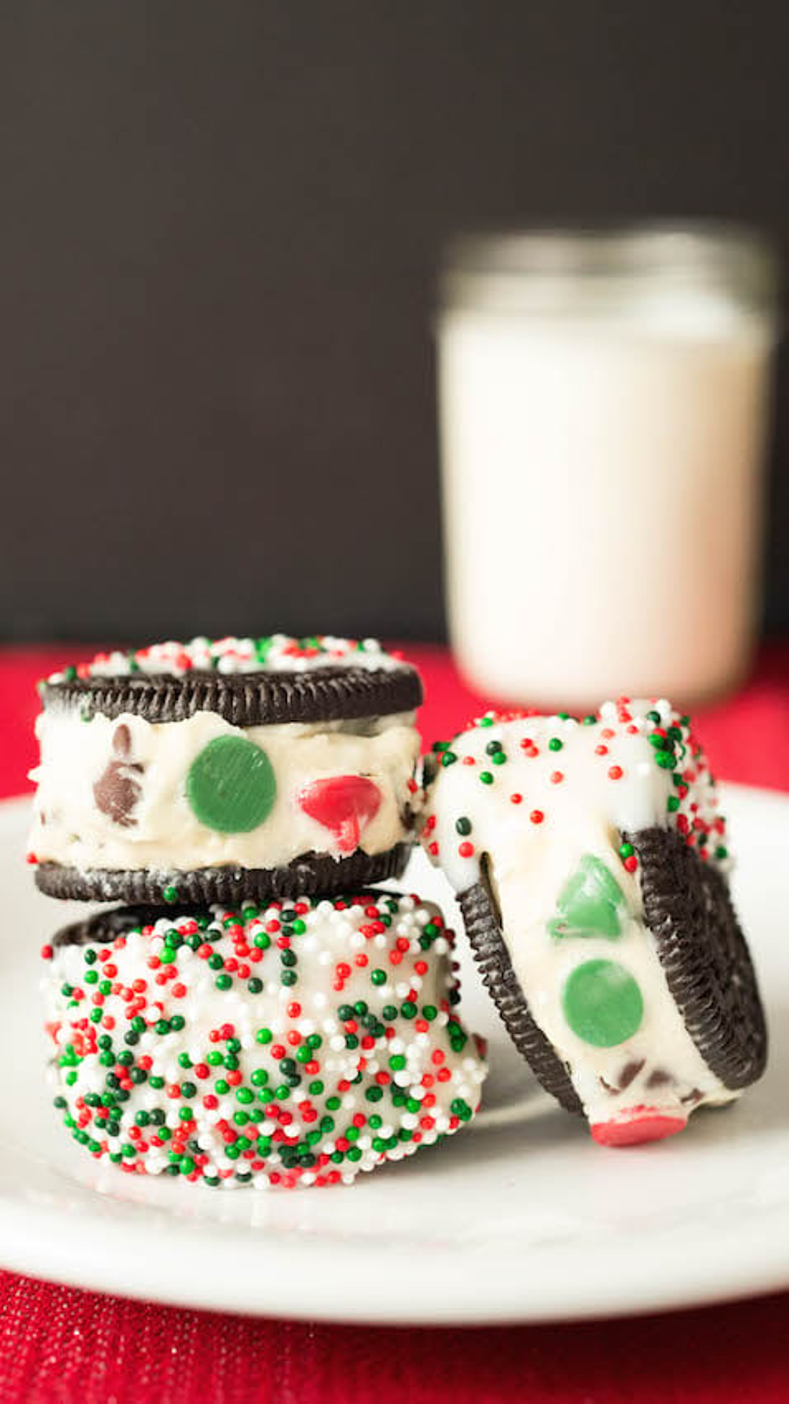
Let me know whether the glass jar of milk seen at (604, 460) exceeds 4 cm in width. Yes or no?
Yes.
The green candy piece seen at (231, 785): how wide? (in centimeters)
1.1 cm.
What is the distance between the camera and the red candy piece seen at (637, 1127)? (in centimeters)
31.9 cm.
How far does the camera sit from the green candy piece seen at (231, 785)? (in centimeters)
31.5 cm.
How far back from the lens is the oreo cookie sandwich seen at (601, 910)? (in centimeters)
31.3 cm.
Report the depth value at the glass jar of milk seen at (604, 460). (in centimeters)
53.1 cm.
